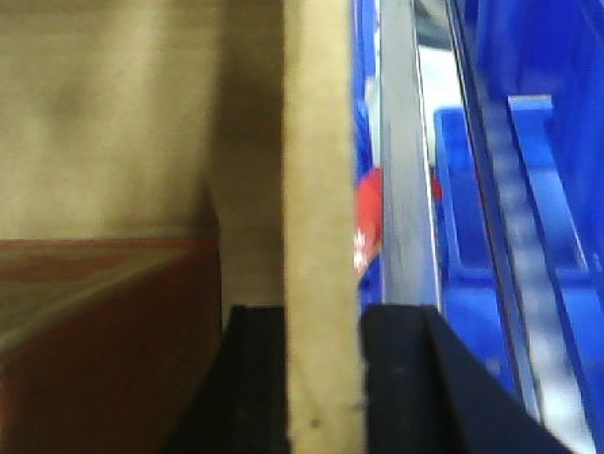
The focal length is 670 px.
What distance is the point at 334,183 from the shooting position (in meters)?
0.078

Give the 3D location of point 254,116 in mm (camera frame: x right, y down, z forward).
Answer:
(-18, -43, 258)

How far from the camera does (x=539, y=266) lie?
19.46 inches

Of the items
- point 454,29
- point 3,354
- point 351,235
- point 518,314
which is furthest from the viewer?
point 454,29

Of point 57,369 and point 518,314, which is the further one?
point 518,314

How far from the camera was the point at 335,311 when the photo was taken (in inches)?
3.01

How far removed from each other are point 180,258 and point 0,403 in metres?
0.095

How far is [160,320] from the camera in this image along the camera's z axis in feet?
0.755

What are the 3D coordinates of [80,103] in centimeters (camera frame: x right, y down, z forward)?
(-8.7, -4.9, 26.5)

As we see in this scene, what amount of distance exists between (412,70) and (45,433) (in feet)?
1.858

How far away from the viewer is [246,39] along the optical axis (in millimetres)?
257

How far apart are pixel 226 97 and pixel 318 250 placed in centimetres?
19.1

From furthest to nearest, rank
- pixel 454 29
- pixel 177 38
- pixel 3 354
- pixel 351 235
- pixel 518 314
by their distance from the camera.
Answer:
pixel 454 29
pixel 518 314
pixel 177 38
pixel 3 354
pixel 351 235

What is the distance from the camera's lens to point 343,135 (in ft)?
0.256

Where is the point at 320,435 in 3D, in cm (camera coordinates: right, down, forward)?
(0.2, 2.2, 7.5)

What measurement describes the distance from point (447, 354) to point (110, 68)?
0.208m

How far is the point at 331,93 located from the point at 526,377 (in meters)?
0.401

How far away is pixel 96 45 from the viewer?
0.863ft

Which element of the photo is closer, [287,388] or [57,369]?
[287,388]

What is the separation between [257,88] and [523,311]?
29.6 cm

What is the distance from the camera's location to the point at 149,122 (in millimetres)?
262

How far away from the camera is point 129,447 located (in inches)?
8.15

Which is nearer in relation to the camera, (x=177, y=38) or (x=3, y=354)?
(x=3, y=354)
